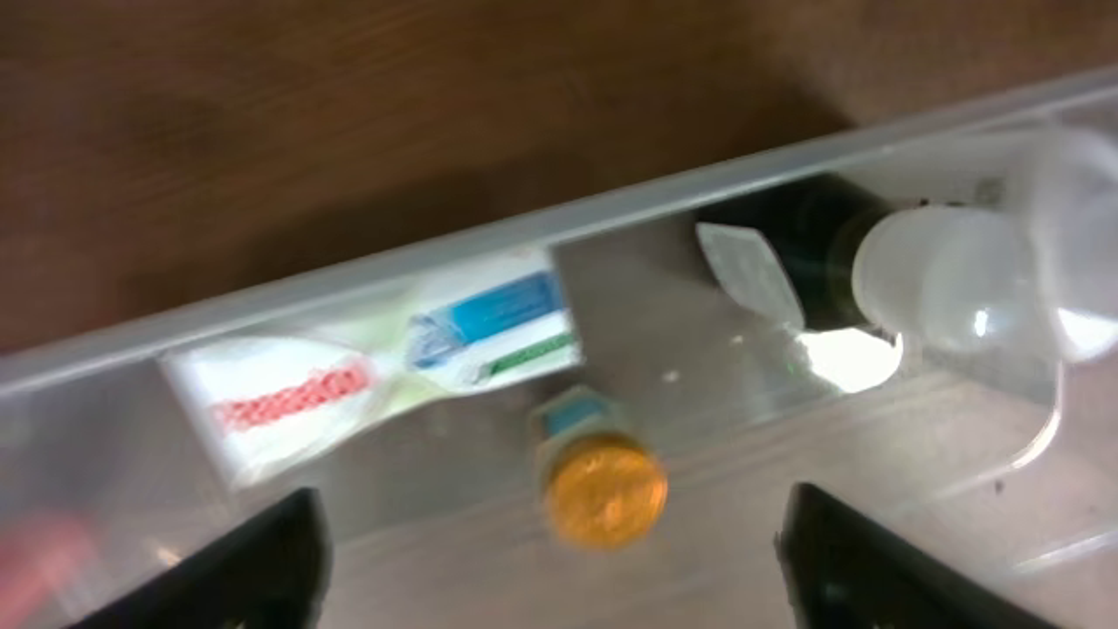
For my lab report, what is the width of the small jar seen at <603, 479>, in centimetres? 3.7 centimetres
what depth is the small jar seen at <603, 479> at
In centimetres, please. 19.0 centimetres
